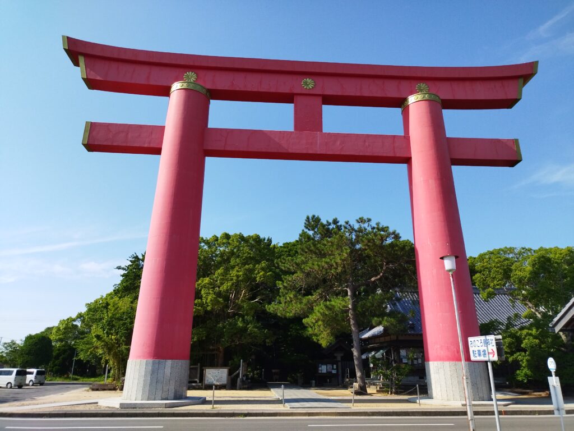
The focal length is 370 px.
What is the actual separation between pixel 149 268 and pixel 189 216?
2.55m

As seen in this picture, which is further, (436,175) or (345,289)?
(345,289)

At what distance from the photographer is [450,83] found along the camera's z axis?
59.3 ft

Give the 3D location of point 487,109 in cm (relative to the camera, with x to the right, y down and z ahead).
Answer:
(1025, -543, 1898)

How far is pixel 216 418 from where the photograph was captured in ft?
36.4

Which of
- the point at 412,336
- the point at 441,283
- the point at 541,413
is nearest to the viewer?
the point at 541,413

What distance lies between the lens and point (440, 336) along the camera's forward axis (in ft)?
46.7

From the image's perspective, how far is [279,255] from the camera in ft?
107

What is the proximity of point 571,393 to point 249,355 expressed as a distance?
18.9 m

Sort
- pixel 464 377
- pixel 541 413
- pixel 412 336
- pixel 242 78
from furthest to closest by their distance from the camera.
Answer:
pixel 412 336, pixel 242 78, pixel 541 413, pixel 464 377

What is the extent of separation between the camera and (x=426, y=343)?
579 inches

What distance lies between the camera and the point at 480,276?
2128 cm

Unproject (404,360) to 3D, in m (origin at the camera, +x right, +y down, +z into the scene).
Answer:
(6.99, 8.55, 21.98)

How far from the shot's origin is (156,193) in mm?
15617

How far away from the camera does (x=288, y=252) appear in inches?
1351

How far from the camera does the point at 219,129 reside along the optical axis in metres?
16.8

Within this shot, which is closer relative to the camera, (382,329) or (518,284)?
(518,284)

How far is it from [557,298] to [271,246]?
64.0 feet

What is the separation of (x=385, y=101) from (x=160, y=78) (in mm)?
10777

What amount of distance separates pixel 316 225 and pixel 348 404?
1023 cm

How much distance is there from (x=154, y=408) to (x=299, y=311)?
8.30m

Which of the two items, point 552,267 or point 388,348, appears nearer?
point 552,267

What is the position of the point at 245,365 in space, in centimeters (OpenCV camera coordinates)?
(-292, 1063, 2631)
